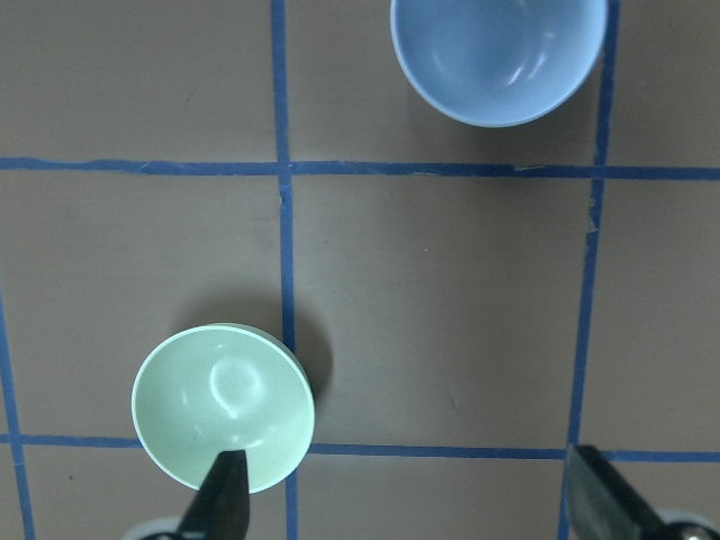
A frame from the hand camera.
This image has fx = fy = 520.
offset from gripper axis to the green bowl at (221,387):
0.133 m to the left / 0.069 m down
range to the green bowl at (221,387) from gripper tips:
0.306 m
